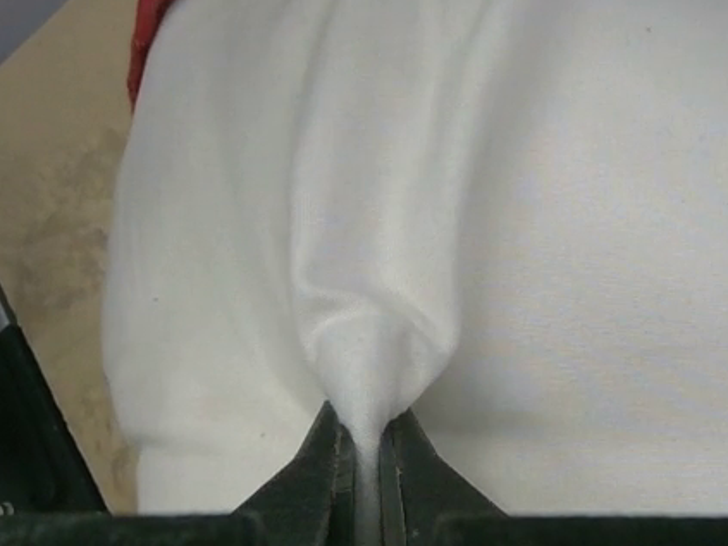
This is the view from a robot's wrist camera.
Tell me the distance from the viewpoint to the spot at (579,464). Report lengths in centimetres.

16

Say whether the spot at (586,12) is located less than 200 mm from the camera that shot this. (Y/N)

Y

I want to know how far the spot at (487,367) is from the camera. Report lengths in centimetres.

16

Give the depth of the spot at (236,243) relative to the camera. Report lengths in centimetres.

18

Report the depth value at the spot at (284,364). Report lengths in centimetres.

16

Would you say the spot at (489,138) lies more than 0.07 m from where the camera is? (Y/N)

Y

